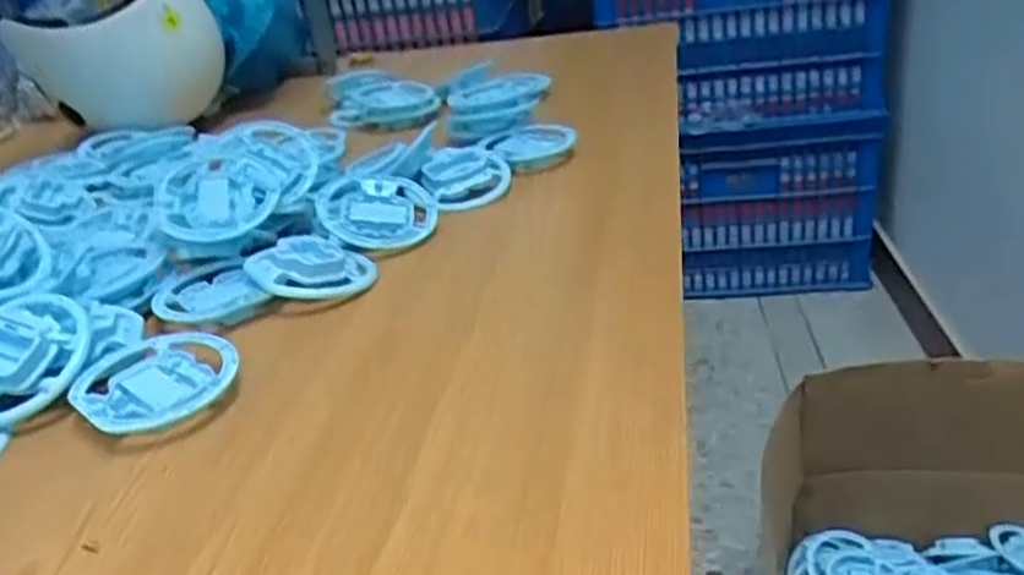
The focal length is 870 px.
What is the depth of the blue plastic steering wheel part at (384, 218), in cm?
76.7
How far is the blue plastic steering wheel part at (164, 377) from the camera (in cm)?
57.6
